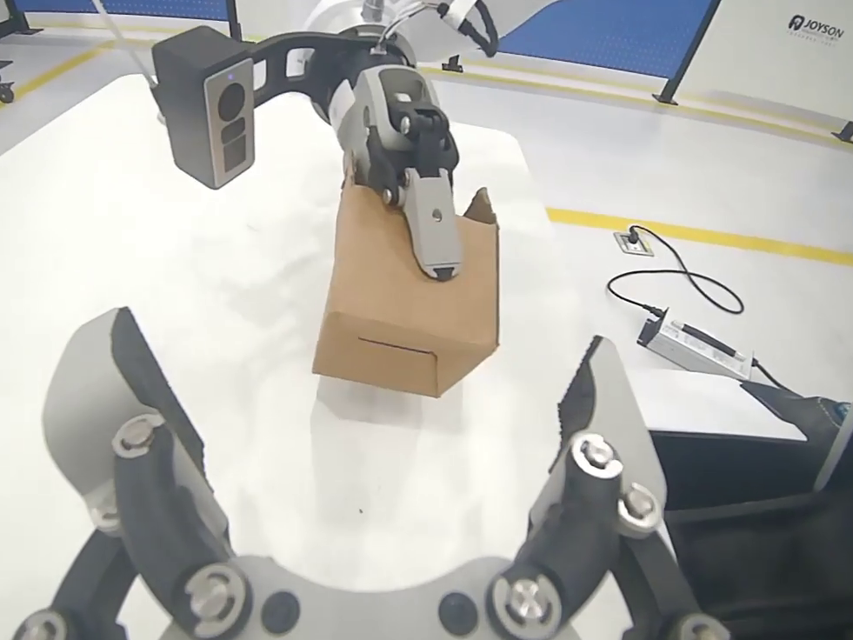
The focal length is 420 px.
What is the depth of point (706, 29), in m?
2.469
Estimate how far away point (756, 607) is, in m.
0.482
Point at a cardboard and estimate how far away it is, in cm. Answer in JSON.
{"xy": [402, 330], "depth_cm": 18.9}
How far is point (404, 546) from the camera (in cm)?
21.5
